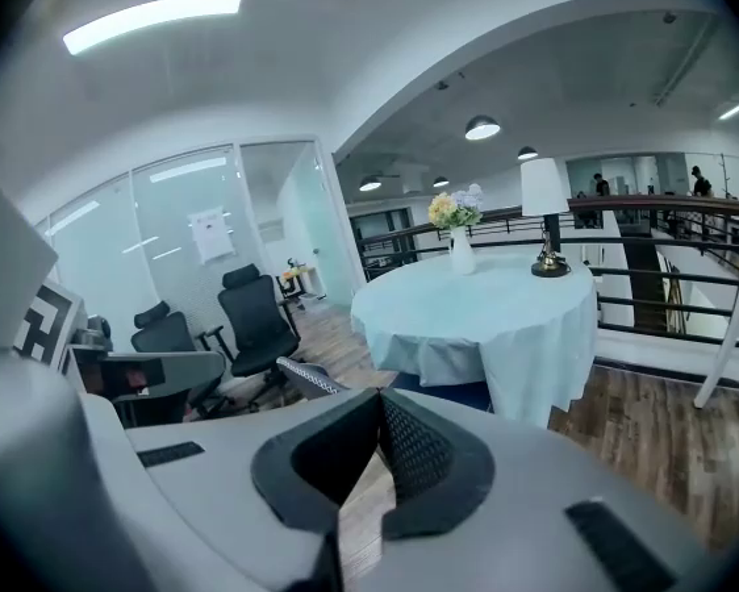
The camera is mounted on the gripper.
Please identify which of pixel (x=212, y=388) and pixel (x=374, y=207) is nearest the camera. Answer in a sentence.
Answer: Of pixel (x=212, y=388) and pixel (x=374, y=207), the lower depth value goes to pixel (x=212, y=388).
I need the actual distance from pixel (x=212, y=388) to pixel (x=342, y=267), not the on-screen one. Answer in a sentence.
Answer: The Euclidean distance from pixel (x=212, y=388) to pixel (x=342, y=267) measures 1.93 metres.
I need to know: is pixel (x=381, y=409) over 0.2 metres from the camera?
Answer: no
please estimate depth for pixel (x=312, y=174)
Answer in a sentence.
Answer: The camera depth at pixel (x=312, y=174) is 2.27 metres.
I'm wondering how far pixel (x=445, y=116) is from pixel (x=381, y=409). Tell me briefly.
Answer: Straight-line distance, pixel (x=381, y=409) to pixel (x=445, y=116): 4.97 metres.
